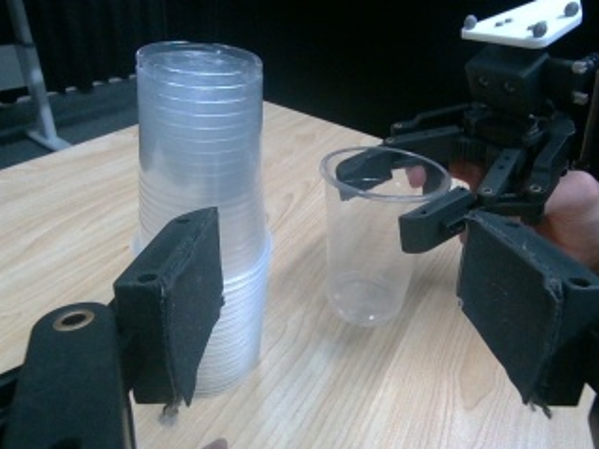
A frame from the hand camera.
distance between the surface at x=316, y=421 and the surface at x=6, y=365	0.19 metres
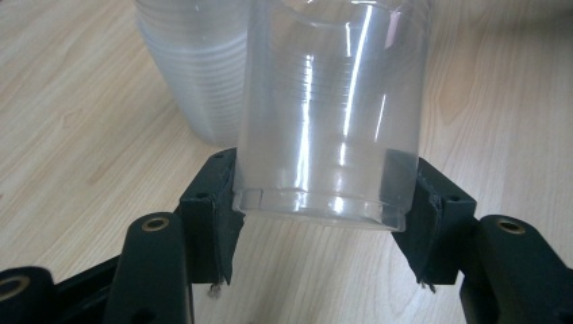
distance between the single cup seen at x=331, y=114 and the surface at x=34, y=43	0.35 metres
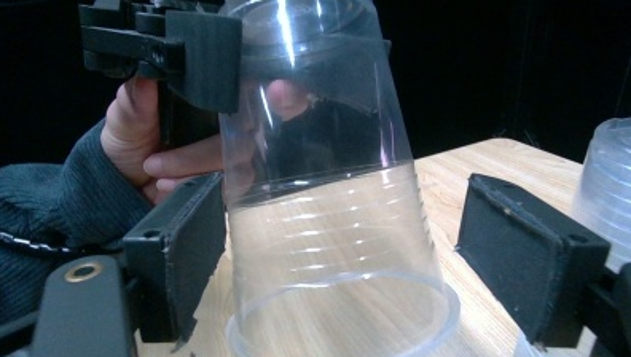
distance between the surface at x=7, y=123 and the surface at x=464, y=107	1.36 metres
